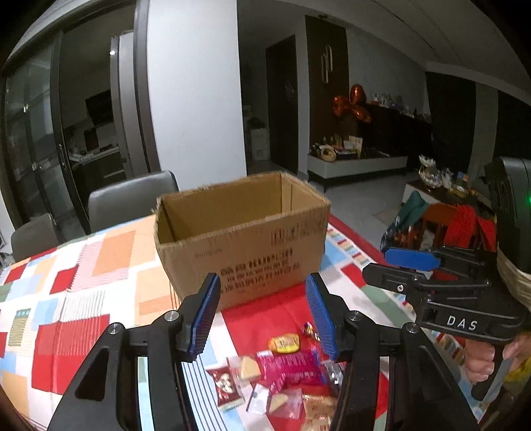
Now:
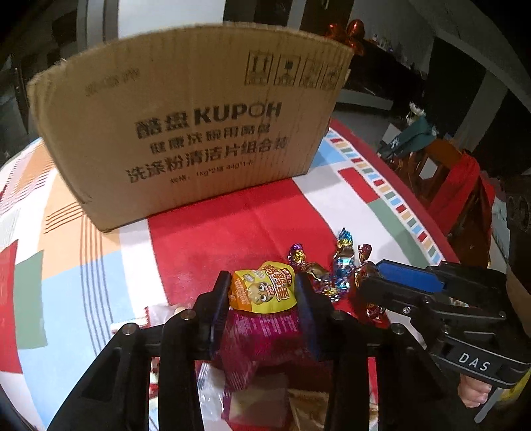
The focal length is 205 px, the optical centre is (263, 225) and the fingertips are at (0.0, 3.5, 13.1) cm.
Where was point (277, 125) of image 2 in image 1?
[292, 259]
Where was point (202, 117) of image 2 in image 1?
[253, 264]
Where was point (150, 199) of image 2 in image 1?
[225, 302]
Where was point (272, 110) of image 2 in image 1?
[288, 253]
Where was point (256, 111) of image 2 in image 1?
[279, 256]
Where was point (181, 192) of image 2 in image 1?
[242, 297]
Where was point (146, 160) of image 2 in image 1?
[225, 285]
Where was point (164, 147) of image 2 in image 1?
[234, 278]
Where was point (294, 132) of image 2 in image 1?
[302, 259]
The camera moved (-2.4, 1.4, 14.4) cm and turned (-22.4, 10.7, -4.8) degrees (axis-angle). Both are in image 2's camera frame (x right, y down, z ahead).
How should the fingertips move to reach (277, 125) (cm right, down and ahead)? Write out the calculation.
Same point in image 1: (292, 259)
Lens distortion: too large to triangulate
Estimated depth ≈ 15.0 cm
Right of the camera ≈ 1.2 cm
Down from the camera ≈ -8.0 cm
Offset = (right, down, depth) - fingertips = (1.2, -8.0, 15.0) - (0.0, 3.5, 13.1) = (1.2, -11.5, 1.9) cm
Between the fingers? no
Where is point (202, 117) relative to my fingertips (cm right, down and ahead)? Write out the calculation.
Same point in image 1: (253, 264)
Lens distortion: too large to triangulate
Estimated depth ≈ 11.6 cm
Right of the camera ≈ -3.9 cm
Down from the camera ≈ -7.1 cm
Offset = (right, down, depth) - fingertips = (-3.9, -7.1, 11.6) - (0.0, 3.5, 13.1) = (-3.9, -10.6, -1.5) cm
Between the fingers? no
